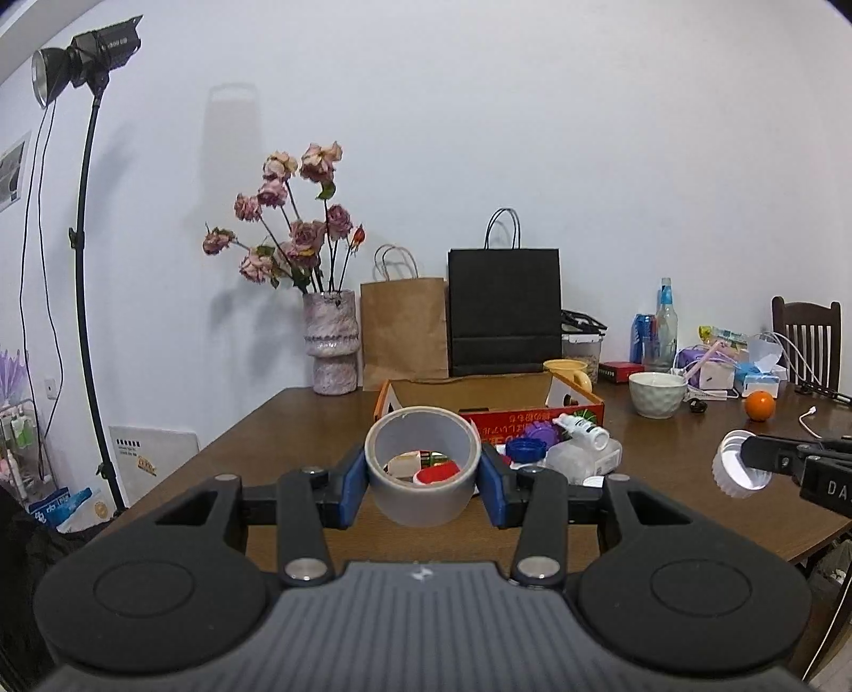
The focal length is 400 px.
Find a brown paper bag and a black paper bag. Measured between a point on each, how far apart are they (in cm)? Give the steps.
Brown paper bag: at (405, 330), depth: about 93.6 cm
Black paper bag: at (504, 312), depth: about 87.6 cm
Offset across the image: about 22.6 cm
Depth offset = 93.6 - 87.6 = 6.0 cm
Distance = sqrt(offset across the image^2 + depth offset^2) = sqrt(22.6^2 + 6.0^2) = 23.4 cm
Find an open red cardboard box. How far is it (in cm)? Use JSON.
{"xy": [533, 413], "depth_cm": 53.2}
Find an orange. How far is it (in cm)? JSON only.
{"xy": [759, 406], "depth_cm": 54.0}
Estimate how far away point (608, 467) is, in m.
0.45
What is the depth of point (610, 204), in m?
0.92
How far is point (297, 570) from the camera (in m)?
0.06
